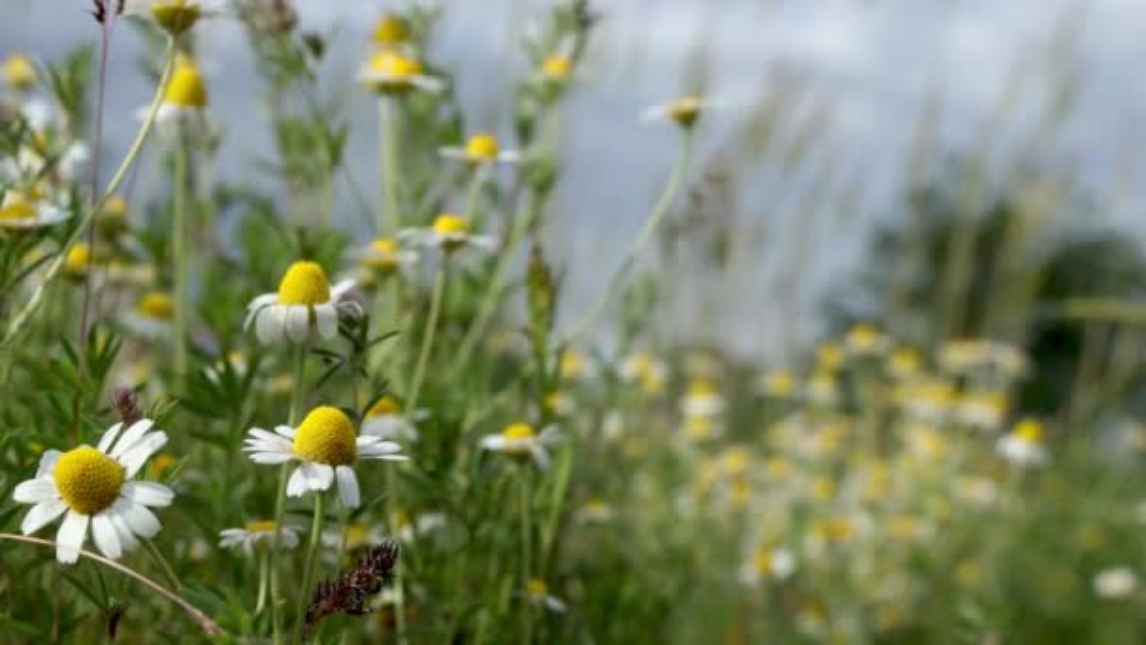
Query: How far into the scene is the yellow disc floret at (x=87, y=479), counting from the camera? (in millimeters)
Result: 263 mm.
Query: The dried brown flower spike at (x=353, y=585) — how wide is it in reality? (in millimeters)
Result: 6 mm.
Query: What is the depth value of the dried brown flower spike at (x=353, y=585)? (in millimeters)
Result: 245 mm.
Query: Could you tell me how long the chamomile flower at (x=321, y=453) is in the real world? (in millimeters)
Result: 23 mm.
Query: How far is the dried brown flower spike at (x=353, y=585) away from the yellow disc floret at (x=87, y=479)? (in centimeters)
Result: 4.5 cm.
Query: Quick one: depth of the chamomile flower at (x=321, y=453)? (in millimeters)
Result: 271 mm.
